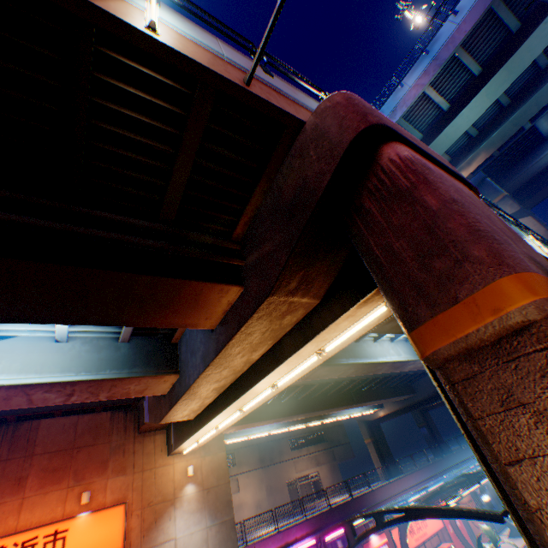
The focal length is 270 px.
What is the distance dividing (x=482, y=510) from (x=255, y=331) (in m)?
13.8

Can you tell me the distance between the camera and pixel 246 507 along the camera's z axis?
35938 mm

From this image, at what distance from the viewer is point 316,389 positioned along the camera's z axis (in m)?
25.3

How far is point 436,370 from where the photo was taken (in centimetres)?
344

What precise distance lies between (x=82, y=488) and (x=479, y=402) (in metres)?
16.5

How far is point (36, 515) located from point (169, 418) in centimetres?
671

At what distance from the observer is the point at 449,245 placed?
11.0 ft

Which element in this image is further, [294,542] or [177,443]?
[294,542]

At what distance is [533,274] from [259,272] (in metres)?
4.43

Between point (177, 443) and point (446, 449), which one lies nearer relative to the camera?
point (177, 443)

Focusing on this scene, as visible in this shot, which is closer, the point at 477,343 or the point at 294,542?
the point at 477,343

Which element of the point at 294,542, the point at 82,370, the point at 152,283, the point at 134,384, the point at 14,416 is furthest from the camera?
the point at 294,542

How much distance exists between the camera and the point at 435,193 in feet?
12.2

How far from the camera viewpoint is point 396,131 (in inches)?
181

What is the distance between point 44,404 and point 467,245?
12430mm

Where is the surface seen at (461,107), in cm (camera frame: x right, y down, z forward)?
(1499, -1334, 2195)

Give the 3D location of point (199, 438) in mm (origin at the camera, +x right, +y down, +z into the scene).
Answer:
(-3501, 7792, 12953)

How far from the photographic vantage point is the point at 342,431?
50625mm

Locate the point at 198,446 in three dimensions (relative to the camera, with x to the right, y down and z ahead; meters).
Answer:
(-4.10, 9.33, 14.81)

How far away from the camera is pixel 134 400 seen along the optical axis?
610 inches

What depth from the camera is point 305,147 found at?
207 inches

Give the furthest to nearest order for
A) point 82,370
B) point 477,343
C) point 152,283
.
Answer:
point 82,370
point 152,283
point 477,343

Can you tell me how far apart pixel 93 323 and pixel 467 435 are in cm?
731
